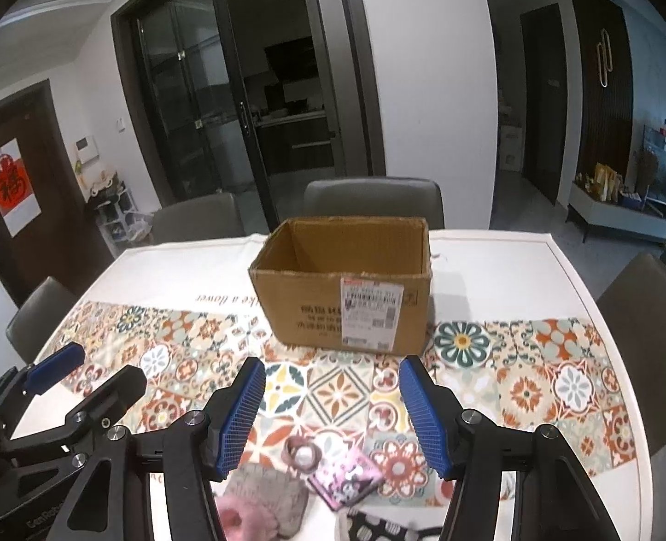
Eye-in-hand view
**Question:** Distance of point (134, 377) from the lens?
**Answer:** 10.7 cm

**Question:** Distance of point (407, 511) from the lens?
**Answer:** 21.8 cm

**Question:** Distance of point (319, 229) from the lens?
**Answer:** 46.1 cm

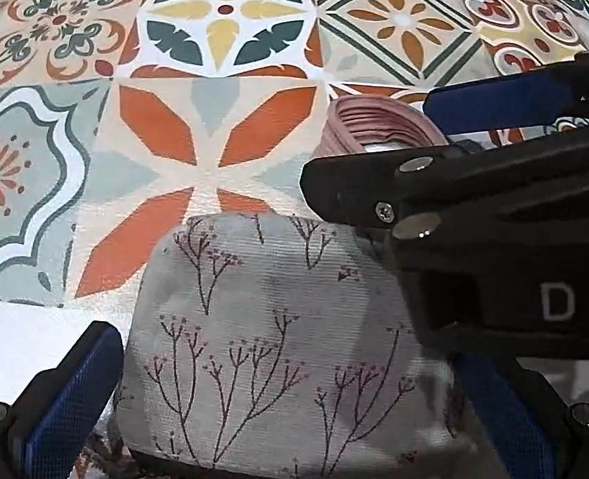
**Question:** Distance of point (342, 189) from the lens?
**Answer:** 10.2 cm

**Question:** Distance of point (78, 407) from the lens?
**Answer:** 8.3 cm

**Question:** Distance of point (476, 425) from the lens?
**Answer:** 11.6 cm

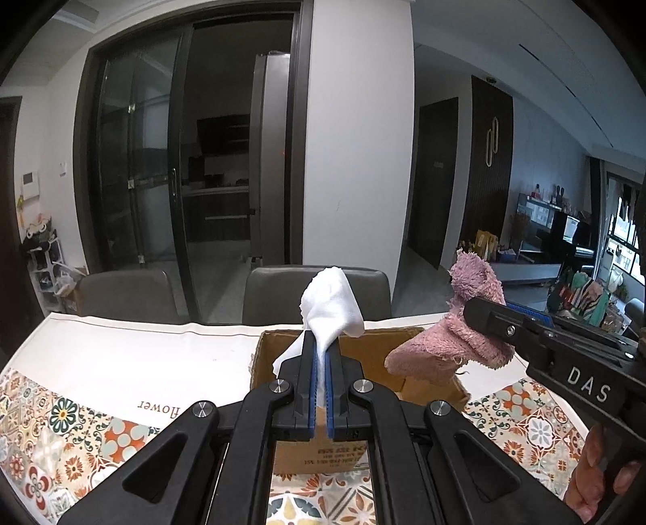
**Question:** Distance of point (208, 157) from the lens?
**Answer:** 258.5 cm

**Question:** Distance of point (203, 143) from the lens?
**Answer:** 247.4 cm

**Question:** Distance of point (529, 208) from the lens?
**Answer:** 212.9 cm

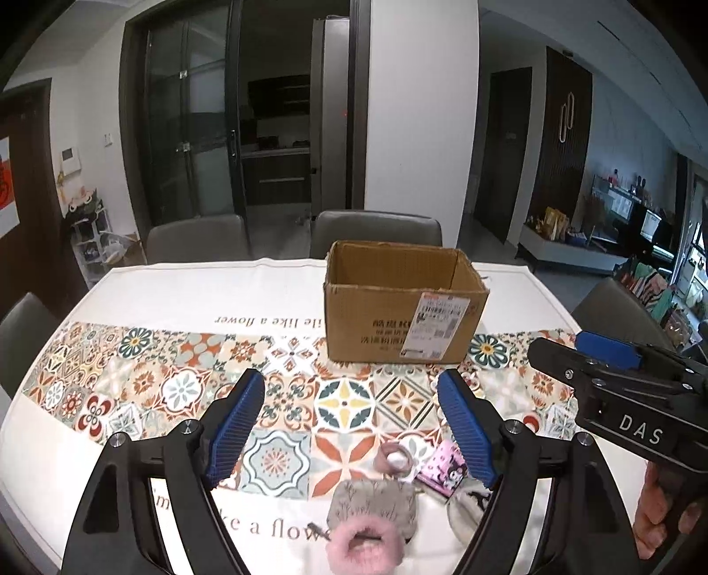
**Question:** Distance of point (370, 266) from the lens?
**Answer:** 48.6 cm

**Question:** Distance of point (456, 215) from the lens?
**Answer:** 145.0 cm

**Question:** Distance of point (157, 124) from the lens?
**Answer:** 111.2 cm

